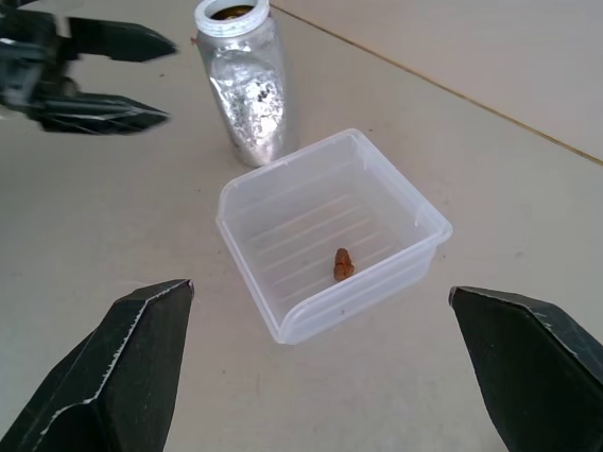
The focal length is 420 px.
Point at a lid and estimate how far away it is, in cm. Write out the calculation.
Position in the image: (234, 27)
Edge pixels: (195, 18), (265, 18)
Apparent span = 265 - 195 = 70 px
True span: about 4.6 cm
Depth = focal length * true span / apparent span = 420 * 4.6 / 70 = 27.6 cm
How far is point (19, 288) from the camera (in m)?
0.301
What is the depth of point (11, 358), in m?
0.270
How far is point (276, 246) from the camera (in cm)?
28.5
